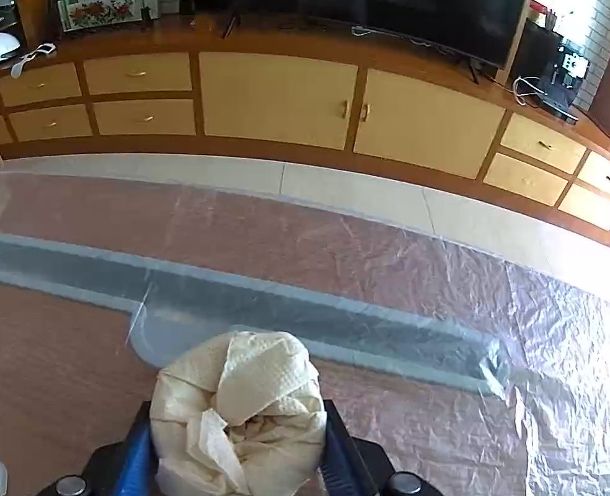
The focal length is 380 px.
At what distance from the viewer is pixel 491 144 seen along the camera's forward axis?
1.370 m

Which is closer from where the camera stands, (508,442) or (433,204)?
(508,442)

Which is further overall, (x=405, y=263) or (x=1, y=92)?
(x=1, y=92)

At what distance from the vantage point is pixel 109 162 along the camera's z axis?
142.2 centimetres

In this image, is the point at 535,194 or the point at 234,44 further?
the point at 535,194

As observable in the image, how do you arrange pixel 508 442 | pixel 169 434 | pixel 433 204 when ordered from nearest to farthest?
pixel 169 434 → pixel 508 442 → pixel 433 204

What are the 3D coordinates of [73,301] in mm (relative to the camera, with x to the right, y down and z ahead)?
(-95, 19, 136)

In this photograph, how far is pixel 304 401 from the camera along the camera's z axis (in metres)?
0.105

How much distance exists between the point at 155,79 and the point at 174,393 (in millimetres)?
1435

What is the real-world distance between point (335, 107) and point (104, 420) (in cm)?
137.5

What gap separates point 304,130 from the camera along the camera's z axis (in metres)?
1.419

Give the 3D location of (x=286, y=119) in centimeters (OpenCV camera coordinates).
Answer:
(-5.7, -48.5, 138.9)

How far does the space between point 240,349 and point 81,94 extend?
158.4 cm

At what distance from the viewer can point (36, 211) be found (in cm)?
17.0

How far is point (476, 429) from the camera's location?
12.3cm

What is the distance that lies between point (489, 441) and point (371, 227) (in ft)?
0.357

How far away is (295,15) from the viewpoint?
128.6 centimetres

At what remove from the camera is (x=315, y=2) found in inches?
48.75

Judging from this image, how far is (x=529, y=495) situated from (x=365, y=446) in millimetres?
86

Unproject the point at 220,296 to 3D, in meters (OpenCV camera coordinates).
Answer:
(-0.033, 0.019, 0.146)

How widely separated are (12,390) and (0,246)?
0.086 metres

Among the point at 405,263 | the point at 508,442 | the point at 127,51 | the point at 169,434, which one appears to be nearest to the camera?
the point at 169,434

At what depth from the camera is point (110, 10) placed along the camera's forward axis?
1223 millimetres
